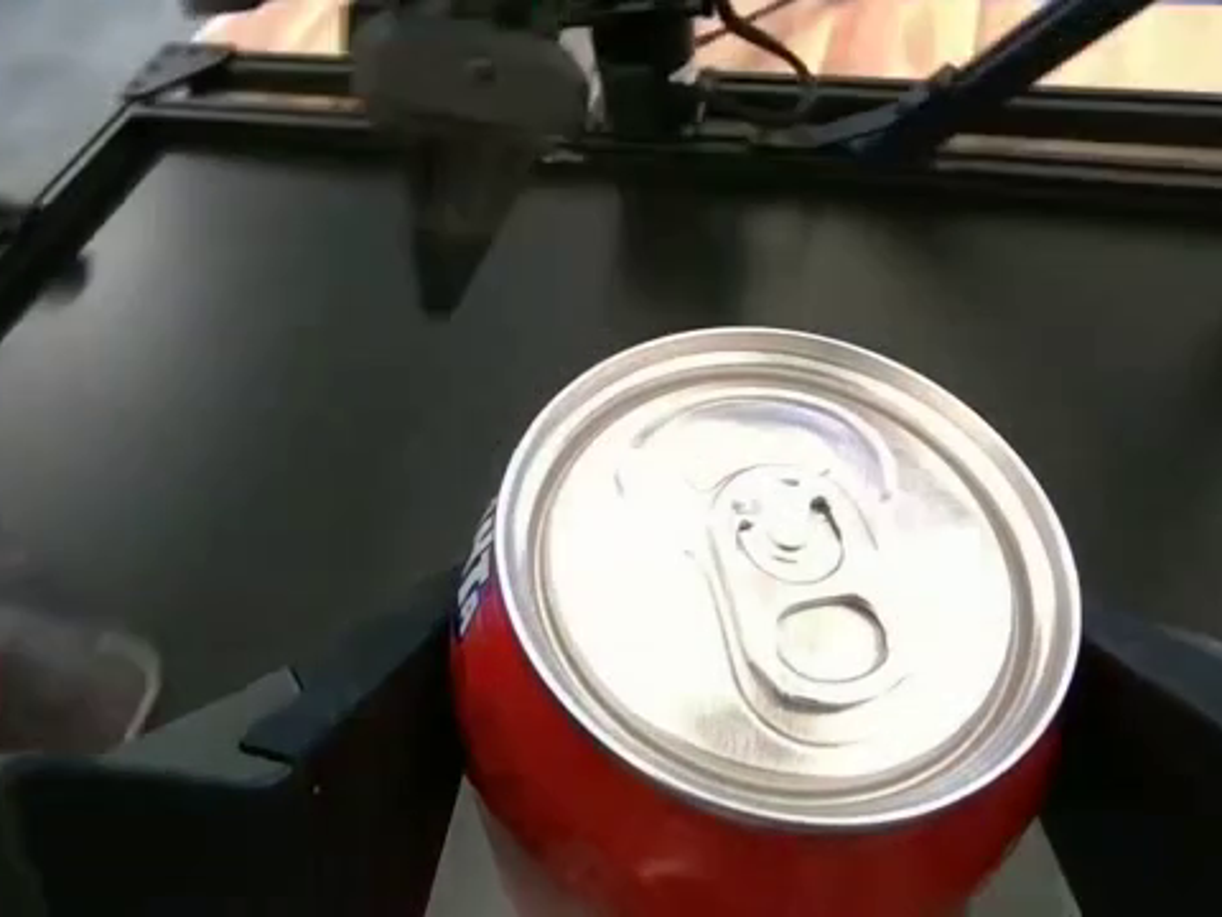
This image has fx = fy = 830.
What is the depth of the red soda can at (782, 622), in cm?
8.1
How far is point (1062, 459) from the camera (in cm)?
35.7
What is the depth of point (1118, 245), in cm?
42.0
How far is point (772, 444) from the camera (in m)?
0.090
